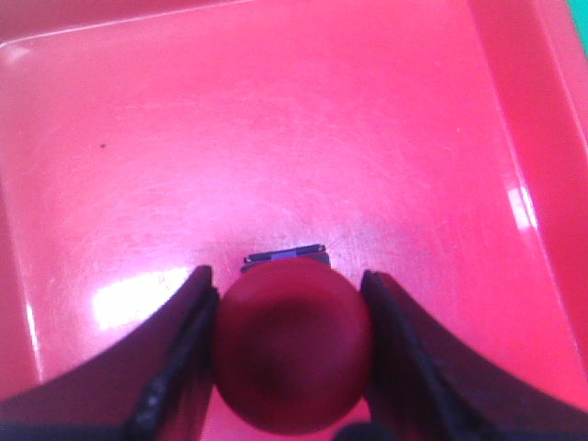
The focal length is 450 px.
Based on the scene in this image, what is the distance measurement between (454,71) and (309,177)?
0.086 metres

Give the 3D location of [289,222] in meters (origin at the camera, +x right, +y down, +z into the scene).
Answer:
(-0.002, 0.010, 0.189)

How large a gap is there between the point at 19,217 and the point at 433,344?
166 mm

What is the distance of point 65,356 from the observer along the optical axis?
0.170m

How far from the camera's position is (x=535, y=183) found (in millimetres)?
197

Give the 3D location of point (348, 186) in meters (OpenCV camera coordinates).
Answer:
(0.023, -0.006, 0.194)

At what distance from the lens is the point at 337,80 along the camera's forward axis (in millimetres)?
203

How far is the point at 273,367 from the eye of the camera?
0.095m

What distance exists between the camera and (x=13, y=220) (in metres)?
0.178

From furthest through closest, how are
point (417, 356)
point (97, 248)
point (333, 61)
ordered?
point (333, 61), point (97, 248), point (417, 356)

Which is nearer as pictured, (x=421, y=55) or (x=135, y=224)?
(x=135, y=224)

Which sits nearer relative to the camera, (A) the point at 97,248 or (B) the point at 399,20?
(A) the point at 97,248

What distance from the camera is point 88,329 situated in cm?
17.3

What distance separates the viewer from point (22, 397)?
0.062 m

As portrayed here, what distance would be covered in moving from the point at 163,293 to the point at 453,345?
0.126 meters

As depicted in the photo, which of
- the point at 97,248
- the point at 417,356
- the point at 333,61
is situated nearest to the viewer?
the point at 417,356

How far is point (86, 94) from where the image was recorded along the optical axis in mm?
191

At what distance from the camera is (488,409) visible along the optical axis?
6.3cm

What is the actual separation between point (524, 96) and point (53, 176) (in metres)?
0.200

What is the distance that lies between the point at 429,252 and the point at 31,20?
0.631 ft

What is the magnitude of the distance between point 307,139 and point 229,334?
0.377 ft

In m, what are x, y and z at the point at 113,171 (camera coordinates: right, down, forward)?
(-0.074, -0.012, 0.186)

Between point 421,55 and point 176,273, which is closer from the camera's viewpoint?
point 176,273
